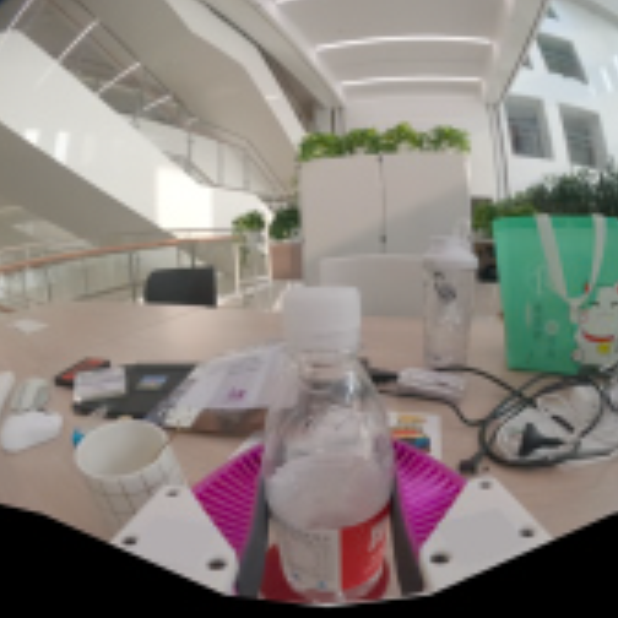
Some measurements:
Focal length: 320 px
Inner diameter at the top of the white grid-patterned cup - 7.6 centimetres
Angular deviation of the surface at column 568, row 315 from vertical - 0°
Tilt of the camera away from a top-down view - 78°
